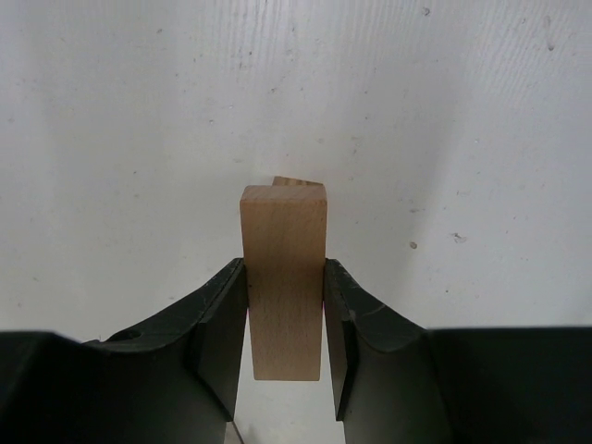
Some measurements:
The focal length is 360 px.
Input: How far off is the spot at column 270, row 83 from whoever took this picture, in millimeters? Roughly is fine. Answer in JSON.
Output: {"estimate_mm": 189}
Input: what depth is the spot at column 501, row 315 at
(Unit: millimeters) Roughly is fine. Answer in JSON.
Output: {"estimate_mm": 252}
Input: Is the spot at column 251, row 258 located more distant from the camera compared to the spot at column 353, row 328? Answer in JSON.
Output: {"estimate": true}
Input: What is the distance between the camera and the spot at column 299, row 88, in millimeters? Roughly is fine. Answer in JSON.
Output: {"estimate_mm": 189}
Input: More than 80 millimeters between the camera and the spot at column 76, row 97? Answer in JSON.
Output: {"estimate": true}
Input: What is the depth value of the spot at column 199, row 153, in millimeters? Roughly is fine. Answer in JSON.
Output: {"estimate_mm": 209}
